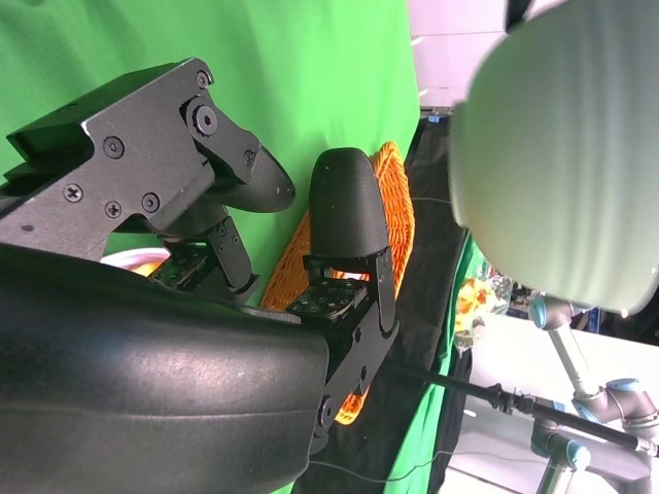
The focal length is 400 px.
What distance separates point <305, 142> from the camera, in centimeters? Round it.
44 cm
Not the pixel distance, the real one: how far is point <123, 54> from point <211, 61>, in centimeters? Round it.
8 cm
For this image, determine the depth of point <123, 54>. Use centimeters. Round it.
23 cm
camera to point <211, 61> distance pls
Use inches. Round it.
12 in
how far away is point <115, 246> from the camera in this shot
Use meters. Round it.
0.25 m
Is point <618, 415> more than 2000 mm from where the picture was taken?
nope
